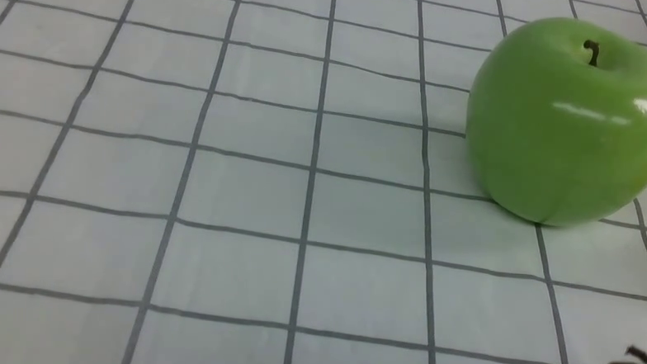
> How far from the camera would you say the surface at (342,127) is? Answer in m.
0.332
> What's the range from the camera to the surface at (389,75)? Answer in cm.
36.8
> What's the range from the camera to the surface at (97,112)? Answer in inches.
12.2
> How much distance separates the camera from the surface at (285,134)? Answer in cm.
32.1
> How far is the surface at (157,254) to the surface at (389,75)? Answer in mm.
160
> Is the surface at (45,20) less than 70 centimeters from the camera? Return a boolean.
true
